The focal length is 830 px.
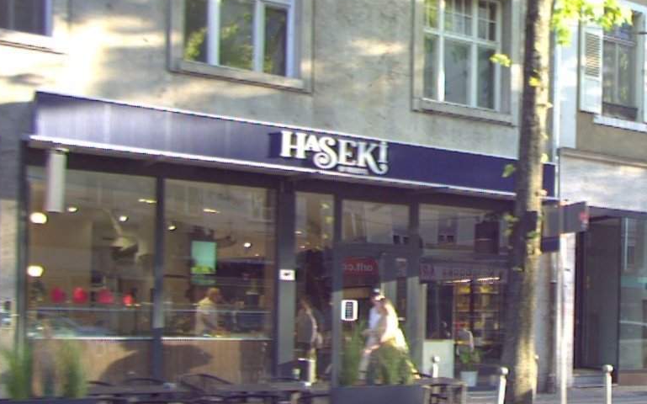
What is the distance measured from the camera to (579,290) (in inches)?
670

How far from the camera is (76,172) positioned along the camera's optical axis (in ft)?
43.5

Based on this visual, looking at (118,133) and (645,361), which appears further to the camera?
(645,361)

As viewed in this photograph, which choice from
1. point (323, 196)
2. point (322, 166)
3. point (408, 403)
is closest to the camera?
point (408, 403)

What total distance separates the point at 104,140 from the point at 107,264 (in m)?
14.6

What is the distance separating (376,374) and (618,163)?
9.62 metres

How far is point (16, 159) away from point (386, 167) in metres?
5.27

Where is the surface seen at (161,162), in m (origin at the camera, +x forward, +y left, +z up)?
(13.28, 2.40, 0.53)

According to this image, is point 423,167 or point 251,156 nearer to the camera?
point 251,156

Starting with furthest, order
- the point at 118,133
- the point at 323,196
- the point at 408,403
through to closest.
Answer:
the point at 323,196 > the point at 118,133 > the point at 408,403

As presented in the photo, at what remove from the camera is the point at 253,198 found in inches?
637

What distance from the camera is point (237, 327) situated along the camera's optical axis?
46.2ft

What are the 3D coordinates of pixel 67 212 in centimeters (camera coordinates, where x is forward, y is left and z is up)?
(1805, 511, -27)

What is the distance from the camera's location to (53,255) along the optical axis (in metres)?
17.9

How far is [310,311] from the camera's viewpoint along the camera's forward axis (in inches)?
593

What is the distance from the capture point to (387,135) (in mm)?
13314

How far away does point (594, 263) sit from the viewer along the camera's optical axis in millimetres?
19085

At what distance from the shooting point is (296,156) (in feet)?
42.0

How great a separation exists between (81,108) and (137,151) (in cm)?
125

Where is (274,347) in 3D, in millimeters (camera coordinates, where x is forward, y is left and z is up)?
(13610, 777, -2276)

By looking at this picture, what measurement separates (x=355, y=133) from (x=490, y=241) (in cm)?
436

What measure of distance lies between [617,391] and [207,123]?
8676 mm

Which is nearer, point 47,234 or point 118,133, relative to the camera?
point 118,133
